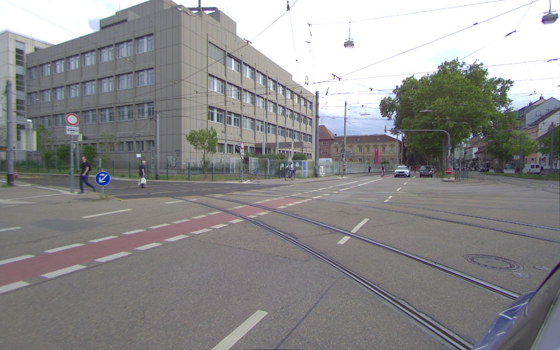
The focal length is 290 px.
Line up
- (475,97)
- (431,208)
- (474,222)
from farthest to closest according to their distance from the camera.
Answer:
(475,97)
(431,208)
(474,222)

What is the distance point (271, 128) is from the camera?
62.3 metres

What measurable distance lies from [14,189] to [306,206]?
17.1 metres

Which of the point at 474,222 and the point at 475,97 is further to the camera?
the point at 475,97

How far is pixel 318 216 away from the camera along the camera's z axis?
8.43 meters

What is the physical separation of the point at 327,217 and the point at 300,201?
10.9 ft

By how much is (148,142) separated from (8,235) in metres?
38.3

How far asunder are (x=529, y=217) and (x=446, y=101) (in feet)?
120

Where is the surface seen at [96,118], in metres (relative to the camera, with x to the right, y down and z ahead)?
(-28.75, -8.26, 46.44)

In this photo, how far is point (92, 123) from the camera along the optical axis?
4737cm

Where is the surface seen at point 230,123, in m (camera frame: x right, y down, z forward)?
(-7.83, -7.91, 49.50)

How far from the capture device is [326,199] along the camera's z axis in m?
12.5

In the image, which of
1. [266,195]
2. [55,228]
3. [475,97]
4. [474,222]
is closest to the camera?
[55,228]

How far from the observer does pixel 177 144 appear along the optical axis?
3889cm

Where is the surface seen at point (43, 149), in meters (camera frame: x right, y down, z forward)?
(-33.44, -3.09, 41.60)

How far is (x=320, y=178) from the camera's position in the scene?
102ft

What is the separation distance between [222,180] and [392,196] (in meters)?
15.4

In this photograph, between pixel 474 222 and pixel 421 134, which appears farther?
pixel 421 134

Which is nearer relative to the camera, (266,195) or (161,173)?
(266,195)

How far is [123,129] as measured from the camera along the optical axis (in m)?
43.9

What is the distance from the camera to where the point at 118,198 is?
12.3 m

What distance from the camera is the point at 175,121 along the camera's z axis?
128ft

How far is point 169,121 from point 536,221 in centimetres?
3904
